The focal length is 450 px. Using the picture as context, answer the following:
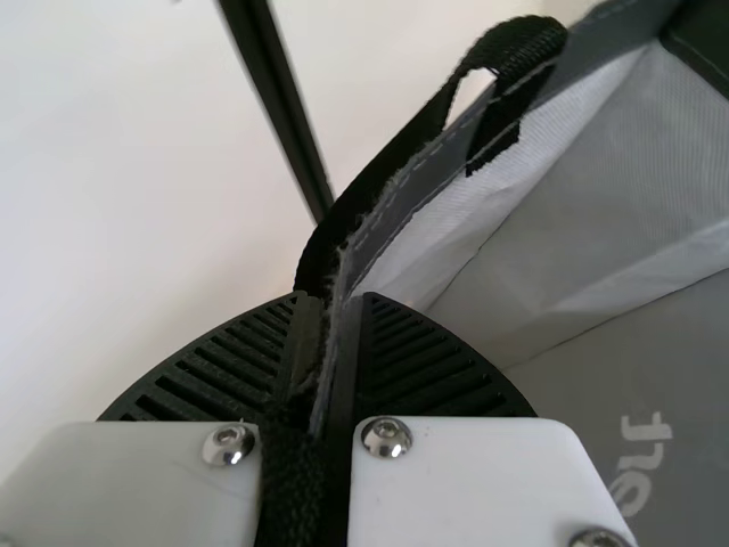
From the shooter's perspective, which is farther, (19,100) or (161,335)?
(161,335)

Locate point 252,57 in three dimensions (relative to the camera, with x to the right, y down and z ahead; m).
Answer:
(-0.093, -0.174, 0.368)

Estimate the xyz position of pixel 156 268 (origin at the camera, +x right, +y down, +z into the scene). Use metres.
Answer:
(-0.195, 0.001, 0.415)

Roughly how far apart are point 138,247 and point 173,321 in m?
0.110

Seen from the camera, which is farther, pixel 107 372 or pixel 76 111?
pixel 107 372

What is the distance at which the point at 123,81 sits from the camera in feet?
1.001

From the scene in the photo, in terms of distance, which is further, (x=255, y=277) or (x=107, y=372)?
(x=255, y=277)

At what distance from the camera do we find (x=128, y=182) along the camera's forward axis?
0.348 meters

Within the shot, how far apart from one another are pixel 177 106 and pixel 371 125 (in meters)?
0.252

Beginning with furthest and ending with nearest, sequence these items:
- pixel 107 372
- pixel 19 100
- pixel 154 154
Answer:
pixel 107 372
pixel 154 154
pixel 19 100

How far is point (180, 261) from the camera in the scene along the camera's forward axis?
431mm

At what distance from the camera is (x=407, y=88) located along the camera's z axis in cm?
54.9

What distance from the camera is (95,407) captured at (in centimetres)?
44.6

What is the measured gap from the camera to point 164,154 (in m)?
0.359

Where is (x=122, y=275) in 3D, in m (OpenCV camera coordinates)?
(-0.214, 0.007, 0.390)

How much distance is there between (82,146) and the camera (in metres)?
0.308

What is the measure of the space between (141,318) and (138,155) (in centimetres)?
16.9

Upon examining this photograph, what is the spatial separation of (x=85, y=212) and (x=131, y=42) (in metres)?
0.129

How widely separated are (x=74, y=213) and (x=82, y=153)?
48 millimetres

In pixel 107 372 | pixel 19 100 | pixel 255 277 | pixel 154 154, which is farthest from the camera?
pixel 255 277

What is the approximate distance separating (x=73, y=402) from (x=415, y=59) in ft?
1.707

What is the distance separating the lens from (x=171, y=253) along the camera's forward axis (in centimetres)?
41.8

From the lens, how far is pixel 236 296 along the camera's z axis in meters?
0.523
